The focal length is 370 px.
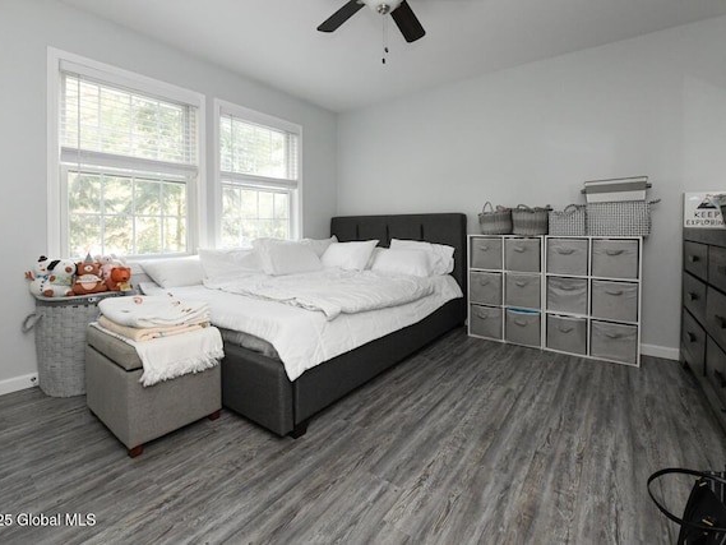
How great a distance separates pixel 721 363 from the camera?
1782 mm

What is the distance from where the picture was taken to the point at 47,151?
8.34 ft

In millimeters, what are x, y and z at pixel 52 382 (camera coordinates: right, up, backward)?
(-1948, -689, -2391)

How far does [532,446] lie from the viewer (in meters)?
1.79

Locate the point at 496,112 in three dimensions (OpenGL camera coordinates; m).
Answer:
(1.32, 1.57, -3.63)

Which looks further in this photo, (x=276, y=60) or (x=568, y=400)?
(x=276, y=60)

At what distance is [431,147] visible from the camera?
408cm

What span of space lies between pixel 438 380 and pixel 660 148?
98.8 inches

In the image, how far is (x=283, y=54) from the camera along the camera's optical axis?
10.6ft

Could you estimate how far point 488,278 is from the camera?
11.3ft

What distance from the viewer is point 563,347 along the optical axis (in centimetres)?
306

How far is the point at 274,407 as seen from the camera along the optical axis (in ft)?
6.09

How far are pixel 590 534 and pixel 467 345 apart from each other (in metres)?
2.10

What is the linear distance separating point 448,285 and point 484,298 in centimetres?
35

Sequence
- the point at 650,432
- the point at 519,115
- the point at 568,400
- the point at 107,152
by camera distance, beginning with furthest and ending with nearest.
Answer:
the point at 519,115, the point at 107,152, the point at 568,400, the point at 650,432

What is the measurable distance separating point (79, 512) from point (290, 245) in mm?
2492

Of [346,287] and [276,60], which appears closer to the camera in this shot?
[346,287]

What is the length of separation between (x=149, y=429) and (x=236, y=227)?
240cm

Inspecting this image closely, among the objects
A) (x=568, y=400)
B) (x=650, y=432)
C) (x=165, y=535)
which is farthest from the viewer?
(x=568, y=400)

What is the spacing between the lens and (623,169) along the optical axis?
3.01m

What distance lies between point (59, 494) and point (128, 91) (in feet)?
9.06

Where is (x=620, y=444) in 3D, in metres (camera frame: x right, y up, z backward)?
(1.25, -0.83, -1.78)
